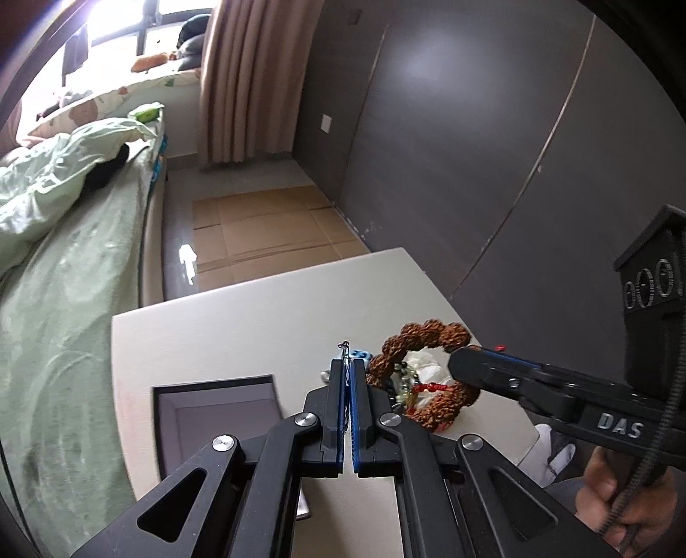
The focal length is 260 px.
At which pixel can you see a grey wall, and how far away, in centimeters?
(472, 150), 55.9 centimeters

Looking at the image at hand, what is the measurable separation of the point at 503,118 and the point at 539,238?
1.003ft

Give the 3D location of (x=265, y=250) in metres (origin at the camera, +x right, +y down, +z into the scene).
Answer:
(-0.304, -0.181, 0.967)

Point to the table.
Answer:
[257,313]

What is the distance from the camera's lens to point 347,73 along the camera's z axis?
0.849m

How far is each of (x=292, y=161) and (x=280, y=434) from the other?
68.90 inches

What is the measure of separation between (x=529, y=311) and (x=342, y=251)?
728 millimetres

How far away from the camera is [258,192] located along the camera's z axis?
4.006 feet

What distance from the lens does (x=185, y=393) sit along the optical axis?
169 mm

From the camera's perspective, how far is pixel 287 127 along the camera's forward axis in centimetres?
131.8

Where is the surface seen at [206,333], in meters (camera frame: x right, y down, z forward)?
(-0.149, 0.037, 0.255)

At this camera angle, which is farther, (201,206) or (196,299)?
(201,206)

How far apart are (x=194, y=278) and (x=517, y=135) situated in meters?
1.056

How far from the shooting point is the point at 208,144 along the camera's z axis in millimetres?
1151

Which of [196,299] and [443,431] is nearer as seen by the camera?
[443,431]

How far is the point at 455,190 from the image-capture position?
654mm

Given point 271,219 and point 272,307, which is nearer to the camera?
point 272,307

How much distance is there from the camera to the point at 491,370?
4.46 inches

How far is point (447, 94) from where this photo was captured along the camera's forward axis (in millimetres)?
541

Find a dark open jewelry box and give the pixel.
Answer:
[215,412]
